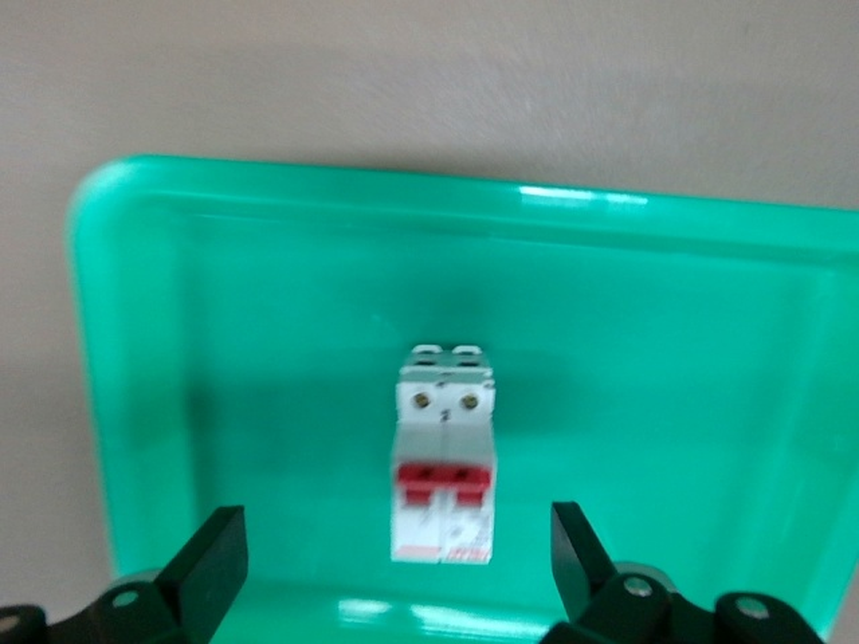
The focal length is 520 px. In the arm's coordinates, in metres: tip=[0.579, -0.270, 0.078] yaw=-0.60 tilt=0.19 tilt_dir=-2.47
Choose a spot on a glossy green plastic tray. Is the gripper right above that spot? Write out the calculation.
Glossy green plastic tray: pixel (163, 337)
Where the gripper would land: (402, 489)
Gap right in the image ≈ -0.112 m
Gap up in the image ≈ 0.033 m
Image right, in the arm's axes = (cos(yaw), sin(yaw)) = (cos(-0.60), sin(-0.60)) = (0.825, -0.565)
Image up, in the arm's axes = (-sin(yaw), cos(yaw)) = (0.565, 0.825)
Move = gap right × image right + gap up × image up = -0.112 × (0.825, -0.565) + 0.033 × (0.565, 0.825) = (-0.074, 0.091) m
New position = tip + move = (0.579, -0.270) + (-0.074, 0.091) = (0.505, -0.179) m
Length of the move = √((-0.074)² + 0.091²) = 0.117 m
Lined up (within 0.02 m)? 0.117 ≥ 0.02, so no
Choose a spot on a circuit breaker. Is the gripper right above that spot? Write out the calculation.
Circuit breaker: pixel (443, 458)
Where the gripper would land: (402, 489)
Gap right in the image ≈ 0.013 m
Gap up in the image ≈ 0.010 m
Image right, in the arm's axes = (cos(yaw), sin(yaw)) = (cos(-0.60), sin(-0.60)) = (0.825, -0.565)
Image up, in the arm's axes = (-sin(yaw), cos(yaw)) = (0.565, 0.825)
Move = gap right × image right + gap up × image up = 0.013 × (0.825, -0.565) + 0.010 × (0.565, 0.825) = (0.016, 0.001) m
New position = tip + move = (0.579, -0.270) + (0.016, 0.001) = (0.595, -0.269) m
Length of the move = √(0.016² + 0.001²) = 0.016 m
Lined up (within 0.02 m)? 0.016 < 0.02, so yes
